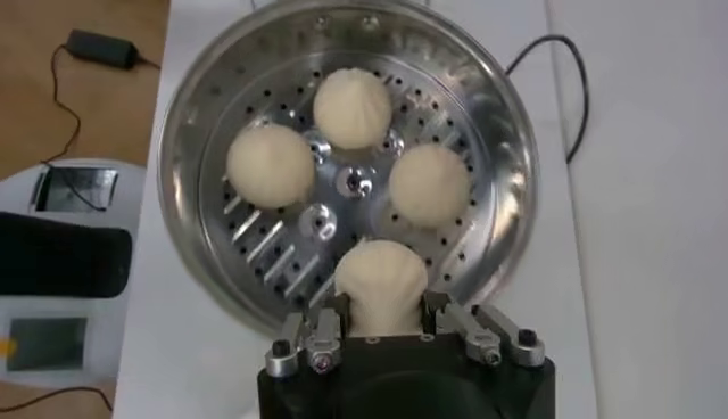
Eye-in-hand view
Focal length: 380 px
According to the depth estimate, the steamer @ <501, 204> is 342 millimeters from the camera.
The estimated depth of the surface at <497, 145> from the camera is 345 millimeters.
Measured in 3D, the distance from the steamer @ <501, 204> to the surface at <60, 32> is 1659 millimeters.
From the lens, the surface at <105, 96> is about 1264 millimeters away.
